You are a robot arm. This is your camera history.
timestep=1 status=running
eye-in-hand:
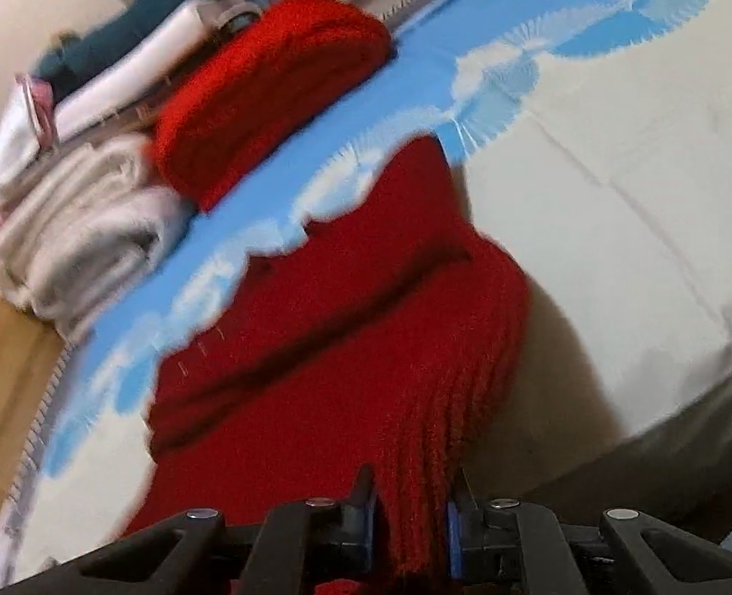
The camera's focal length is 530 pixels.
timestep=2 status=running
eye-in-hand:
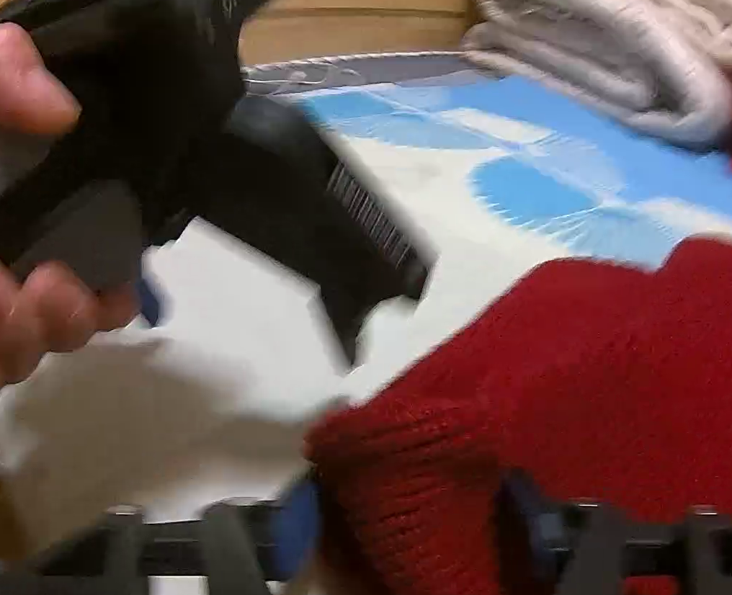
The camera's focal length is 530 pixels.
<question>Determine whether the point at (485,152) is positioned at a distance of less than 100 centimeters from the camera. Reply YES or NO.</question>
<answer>YES.</answer>
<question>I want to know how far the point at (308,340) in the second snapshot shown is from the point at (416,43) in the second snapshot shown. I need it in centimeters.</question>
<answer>95.2 centimeters.</answer>
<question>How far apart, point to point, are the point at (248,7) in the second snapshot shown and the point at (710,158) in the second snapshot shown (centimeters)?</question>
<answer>85.0 centimeters.</answer>
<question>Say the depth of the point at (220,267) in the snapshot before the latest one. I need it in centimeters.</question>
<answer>94.5 centimeters.</answer>
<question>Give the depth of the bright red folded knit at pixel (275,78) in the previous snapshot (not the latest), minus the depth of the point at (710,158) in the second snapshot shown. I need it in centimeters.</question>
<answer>31.8 centimeters.</answer>
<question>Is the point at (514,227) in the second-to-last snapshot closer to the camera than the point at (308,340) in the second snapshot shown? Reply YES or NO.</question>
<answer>NO.</answer>
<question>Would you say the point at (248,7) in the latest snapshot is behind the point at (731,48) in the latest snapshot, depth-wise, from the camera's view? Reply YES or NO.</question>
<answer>NO.</answer>
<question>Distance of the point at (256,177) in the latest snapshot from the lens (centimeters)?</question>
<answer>17.1 centimeters.</answer>
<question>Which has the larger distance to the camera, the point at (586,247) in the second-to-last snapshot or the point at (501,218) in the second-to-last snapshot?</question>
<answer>The point at (501,218) in the second-to-last snapshot.</answer>
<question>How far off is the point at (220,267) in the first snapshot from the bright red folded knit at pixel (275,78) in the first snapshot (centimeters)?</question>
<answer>42.8 centimeters.</answer>
